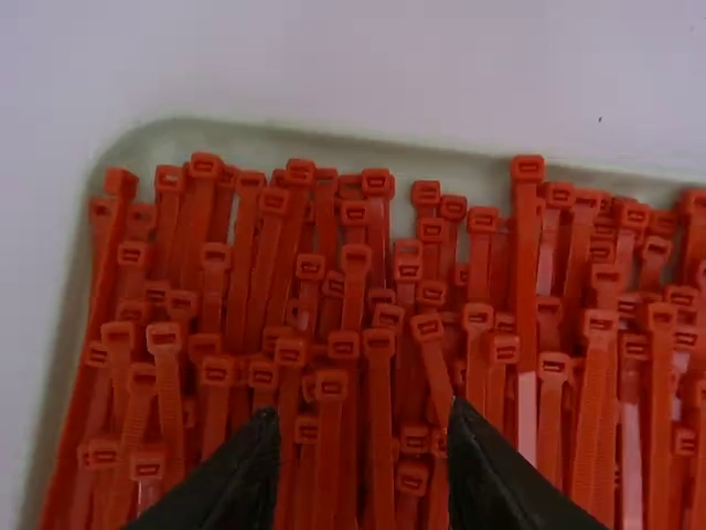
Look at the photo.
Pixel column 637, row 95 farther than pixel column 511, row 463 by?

by 3.6 inches

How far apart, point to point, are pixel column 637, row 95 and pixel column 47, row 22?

Roughly 8.5 inches in a straight line.

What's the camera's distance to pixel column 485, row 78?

Around 6.2 inches.

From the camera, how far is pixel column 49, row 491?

The depth is 4.9 inches.

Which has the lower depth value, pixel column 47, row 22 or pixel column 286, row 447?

Pixel column 286, row 447 is nearer the lens.

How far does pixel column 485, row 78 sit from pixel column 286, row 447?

I'd say 5.6 inches.

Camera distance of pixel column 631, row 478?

Close to 5.0 inches.

